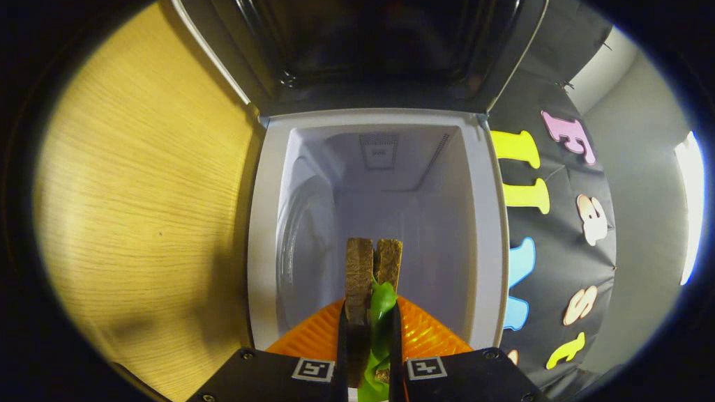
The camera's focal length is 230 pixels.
Q: Find which of point [456, 99] and point [544, 151] lies farther from the camera.
(a) point [544, 151] (b) point [456, 99]
A: (a)
Q: How far would I have to move to get from point [473, 72] to point [503, 65] in a straight line?
(a) 1.6 centimetres (b) 3.1 centimetres
A: (b)
Q: Is point [503, 65] nearer to the camera than point [394, 98], or the other way round?
(a) point [503, 65] (b) point [394, 98]
A: (a)
Q: Estimate the distance from the camera to point [473, 72].
(a) 14.0 centimetres (b) 33.7 centimetres (c) 52.3 centimetres (d) 21.7 centimetres
A: (a)
Q: Which is the far one, point [520, 146] or point [266, 368]?
(a) point [520, 146] (b) point [266, 368]
A: (a)
Q: How far apart, point to point, are point [394, 98] and point [266, 368]?
(a) 52.1 centimetres (b) 10.8 centimetres (c) 23.7 centimetres (d) 4.9 centimetres
A: (c)
Q: Point [520, 146] to point [544, 151], how far?
(a) 14.0 centimetres (b) 8.0 centimetres
A: (a)
